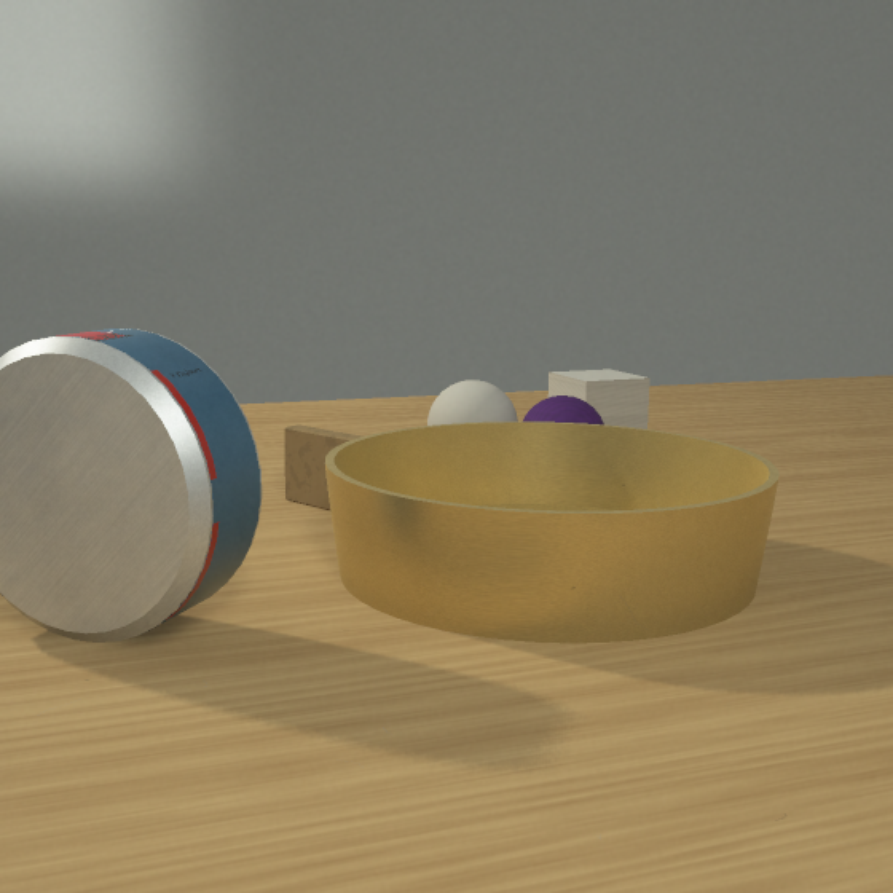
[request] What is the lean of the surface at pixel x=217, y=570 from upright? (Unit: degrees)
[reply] 29°
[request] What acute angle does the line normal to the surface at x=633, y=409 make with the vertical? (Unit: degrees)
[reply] 90°
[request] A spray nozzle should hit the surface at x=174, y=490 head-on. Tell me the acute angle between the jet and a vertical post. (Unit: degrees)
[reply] 90°
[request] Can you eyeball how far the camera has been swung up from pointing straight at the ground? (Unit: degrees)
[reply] 79°
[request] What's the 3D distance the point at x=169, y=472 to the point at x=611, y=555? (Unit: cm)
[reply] 12.1 cm
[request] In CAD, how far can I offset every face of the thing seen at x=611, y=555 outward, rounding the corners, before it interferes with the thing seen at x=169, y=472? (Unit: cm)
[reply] 3.1 cm
